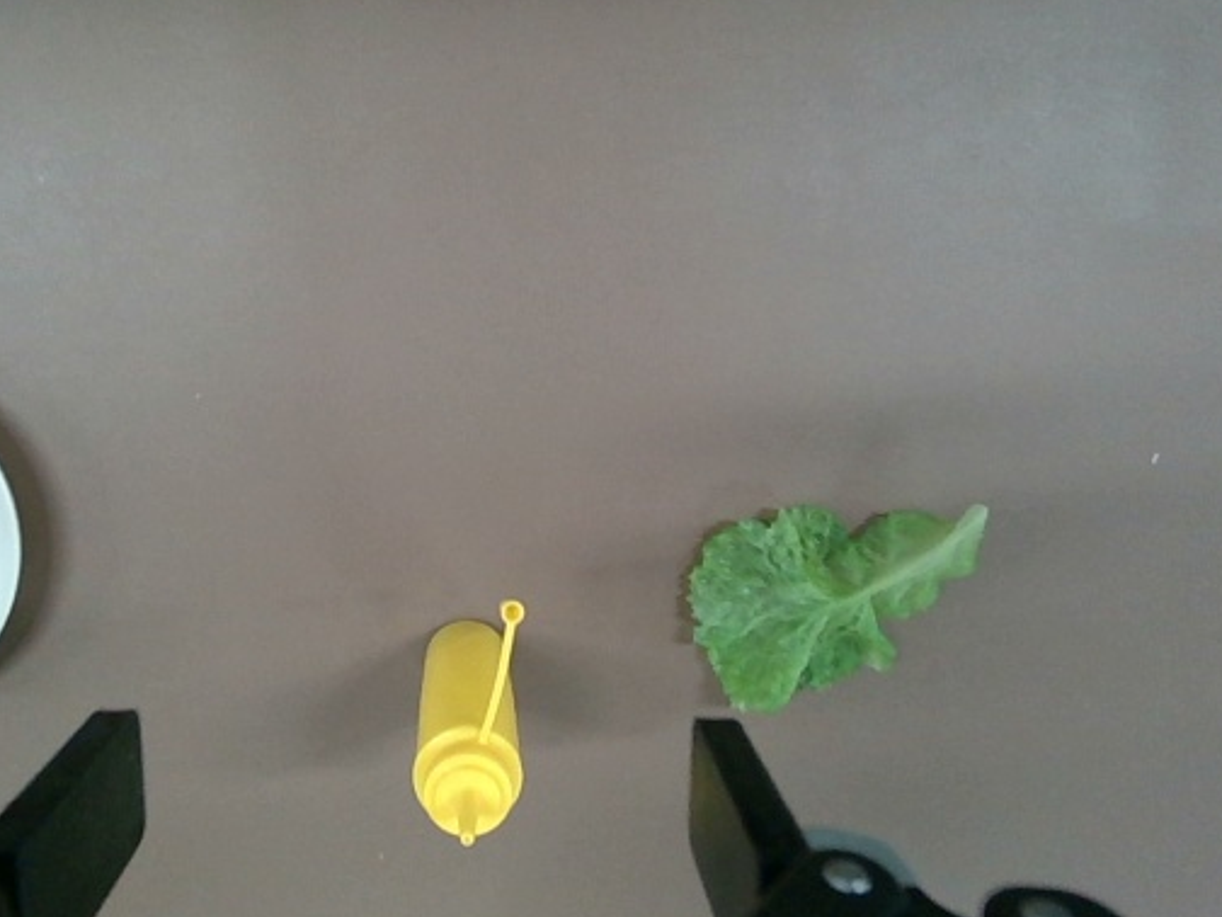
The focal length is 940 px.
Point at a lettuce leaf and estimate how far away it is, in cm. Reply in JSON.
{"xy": [796, 593], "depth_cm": 52.8}
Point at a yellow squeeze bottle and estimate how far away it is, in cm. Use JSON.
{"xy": [466, 770], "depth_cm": 39.9}
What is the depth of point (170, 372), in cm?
52.0
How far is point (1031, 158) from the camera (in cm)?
52.7
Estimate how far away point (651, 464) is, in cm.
53.8
